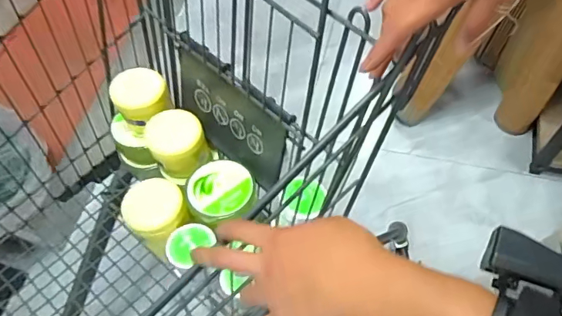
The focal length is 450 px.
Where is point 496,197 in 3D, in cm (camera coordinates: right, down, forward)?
(61.1, 11.1, 118.9)

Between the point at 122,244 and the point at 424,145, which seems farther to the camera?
the point at 424,145

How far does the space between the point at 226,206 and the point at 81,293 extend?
0.301 metres

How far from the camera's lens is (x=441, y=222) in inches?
46.22

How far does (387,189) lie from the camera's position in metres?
1.229

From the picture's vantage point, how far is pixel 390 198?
121.9 centimetres

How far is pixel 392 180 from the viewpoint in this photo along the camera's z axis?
1242mm

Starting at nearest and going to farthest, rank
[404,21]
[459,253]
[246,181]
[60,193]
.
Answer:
[404,21], [246,181], [60,193], [459,253]

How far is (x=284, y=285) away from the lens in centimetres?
30.3

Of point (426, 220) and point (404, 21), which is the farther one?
point (426, 220)

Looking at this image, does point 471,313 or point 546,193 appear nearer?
point 471,313

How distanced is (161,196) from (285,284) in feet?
1.332

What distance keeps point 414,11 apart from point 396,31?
0.021 metres

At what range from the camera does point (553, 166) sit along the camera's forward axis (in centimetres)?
113.3

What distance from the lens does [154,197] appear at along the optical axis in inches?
26.38

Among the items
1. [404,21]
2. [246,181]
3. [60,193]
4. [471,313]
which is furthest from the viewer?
[60,193]

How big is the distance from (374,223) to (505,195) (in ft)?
1.274

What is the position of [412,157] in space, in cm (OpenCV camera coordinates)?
(38.5, -0.1, 126.6)

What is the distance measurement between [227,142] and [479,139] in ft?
2.779

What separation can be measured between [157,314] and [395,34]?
58.2 cm

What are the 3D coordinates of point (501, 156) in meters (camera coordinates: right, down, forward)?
(0.650, -0.007, 1.238)

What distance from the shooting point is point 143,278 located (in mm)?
772

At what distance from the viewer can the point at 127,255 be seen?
2.598ft
